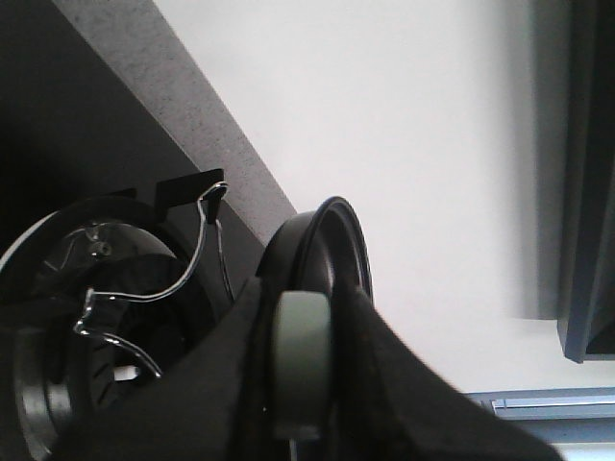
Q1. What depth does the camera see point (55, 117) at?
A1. Point (55, 117) lies at roughly 26.5 cm from the camera.

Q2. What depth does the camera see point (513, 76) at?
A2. Point (513, 76) lies at roughly 41.1 cm from the camera.

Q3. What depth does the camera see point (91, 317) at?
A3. Point (91, 317) lies at roughly 19.3 cm from the camera.

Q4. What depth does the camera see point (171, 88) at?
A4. Point (171, 88) lies at roughly 38.1 cm from the camera.

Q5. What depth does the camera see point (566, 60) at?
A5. Point (566, 60) lies at roughly 39.3 cm from the camera.

